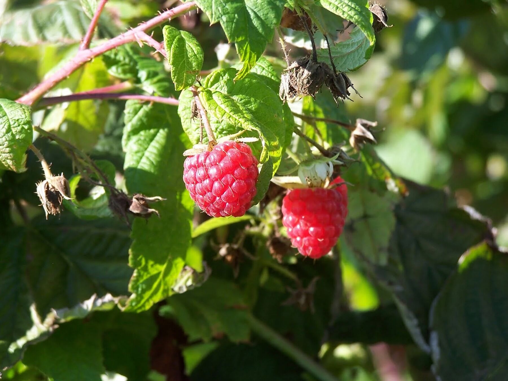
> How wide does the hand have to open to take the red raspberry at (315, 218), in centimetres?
~1.8 cm.
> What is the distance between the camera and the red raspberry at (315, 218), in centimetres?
~24.7 cm.
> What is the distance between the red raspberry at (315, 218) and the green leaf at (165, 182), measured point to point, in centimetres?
~4.3 cm.
